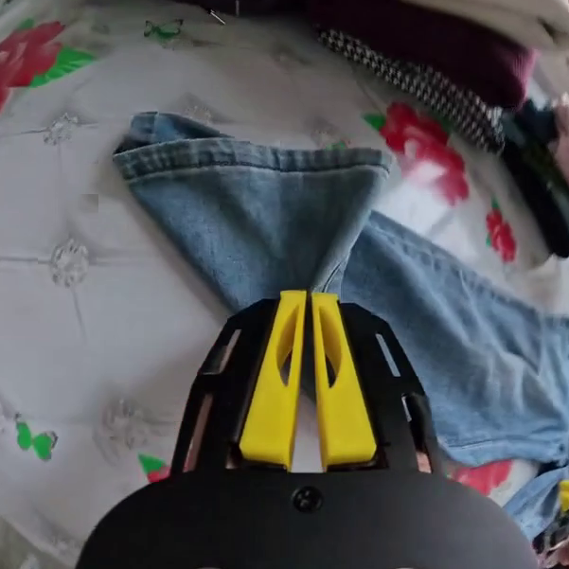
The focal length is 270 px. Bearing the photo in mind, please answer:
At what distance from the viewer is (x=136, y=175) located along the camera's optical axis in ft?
0.554

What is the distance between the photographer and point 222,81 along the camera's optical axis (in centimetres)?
19.6

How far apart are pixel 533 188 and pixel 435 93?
0.244 metres

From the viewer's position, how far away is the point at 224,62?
20.0cm

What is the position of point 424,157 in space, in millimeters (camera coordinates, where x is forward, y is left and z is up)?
(254, -154, 145)

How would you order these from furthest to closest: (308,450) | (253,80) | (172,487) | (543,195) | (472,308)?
(543,195), (472,308), (253,80), (308,450), (172,487)

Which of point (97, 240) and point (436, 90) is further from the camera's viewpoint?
point (436, 90)

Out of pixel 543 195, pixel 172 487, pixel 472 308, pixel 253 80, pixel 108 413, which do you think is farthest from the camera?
pixel 543 195

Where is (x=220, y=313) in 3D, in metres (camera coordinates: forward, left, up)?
(0.176, 0.043, -0.019)

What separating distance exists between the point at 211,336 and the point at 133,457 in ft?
0.330

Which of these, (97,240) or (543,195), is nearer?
(97,240)

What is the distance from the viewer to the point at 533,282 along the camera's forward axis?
30.0cm

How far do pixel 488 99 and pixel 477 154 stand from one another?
0.112 metres

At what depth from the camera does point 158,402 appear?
15.1cm

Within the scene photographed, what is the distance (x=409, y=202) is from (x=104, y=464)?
33.1cm

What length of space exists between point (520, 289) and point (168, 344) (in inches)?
16.77

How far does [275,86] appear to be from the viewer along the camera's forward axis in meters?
0.211

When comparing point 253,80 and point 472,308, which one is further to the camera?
point 472,308

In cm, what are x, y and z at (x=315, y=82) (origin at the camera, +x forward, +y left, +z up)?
(22.6, -2.6, 20.5)

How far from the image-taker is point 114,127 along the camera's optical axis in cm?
16.5

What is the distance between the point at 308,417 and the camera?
0.179m

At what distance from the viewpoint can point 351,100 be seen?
236 mm

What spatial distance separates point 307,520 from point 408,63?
0.378 metres
